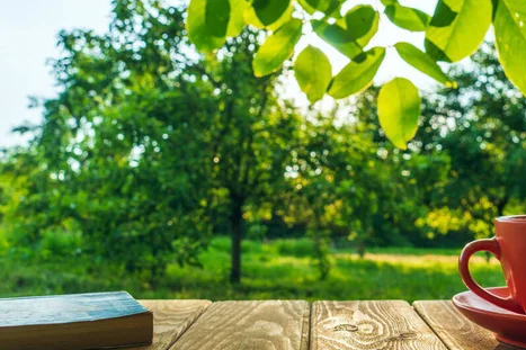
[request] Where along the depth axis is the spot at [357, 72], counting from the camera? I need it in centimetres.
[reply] Roughly 55.1 centimetres
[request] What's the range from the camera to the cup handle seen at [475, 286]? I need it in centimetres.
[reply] Roughly 61.9 centimetres
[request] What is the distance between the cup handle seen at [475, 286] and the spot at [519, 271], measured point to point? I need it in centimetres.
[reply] Roughly 4.2 centimetres
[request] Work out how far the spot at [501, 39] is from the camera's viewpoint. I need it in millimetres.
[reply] Roughly 501 millimetres
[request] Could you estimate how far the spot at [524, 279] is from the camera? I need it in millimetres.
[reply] Roughly 583 millimetres
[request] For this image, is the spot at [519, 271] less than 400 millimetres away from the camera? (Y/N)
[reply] N
